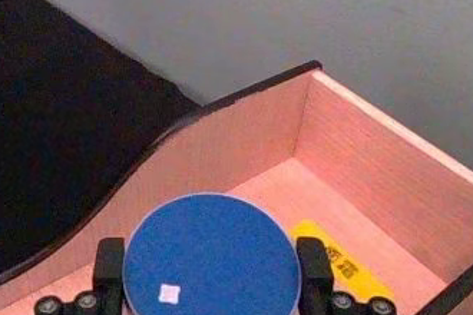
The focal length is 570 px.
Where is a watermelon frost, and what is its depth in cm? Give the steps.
Pixel: (205, 278)
Opposite edges: (129, 314), (291, 243)
Apparent size = √((291 − 129)² + (314 − 243)²) = 177 px
Physical size ≈ 4.6 cm
Depth = focal length × physical size / apparent size = 570 × 4.6 / 177 = 14.8 cm
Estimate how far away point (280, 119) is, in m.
0.27
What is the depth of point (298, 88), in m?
0.26
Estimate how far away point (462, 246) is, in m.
0.22
